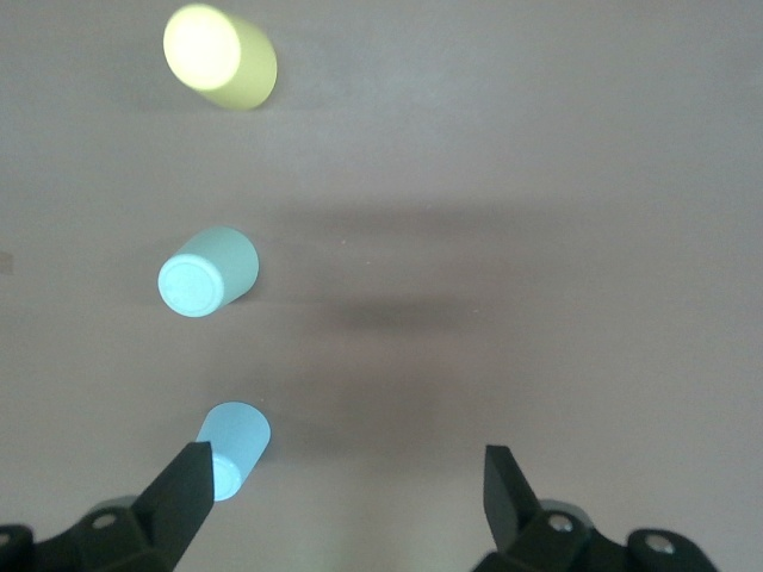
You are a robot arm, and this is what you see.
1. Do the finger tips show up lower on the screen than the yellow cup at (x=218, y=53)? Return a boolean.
True
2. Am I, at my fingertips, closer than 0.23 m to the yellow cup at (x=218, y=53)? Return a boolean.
False
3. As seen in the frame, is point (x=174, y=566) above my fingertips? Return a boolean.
False
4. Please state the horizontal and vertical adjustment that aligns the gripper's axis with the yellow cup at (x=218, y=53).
Left by 0.108 m, then up by 0.209 m
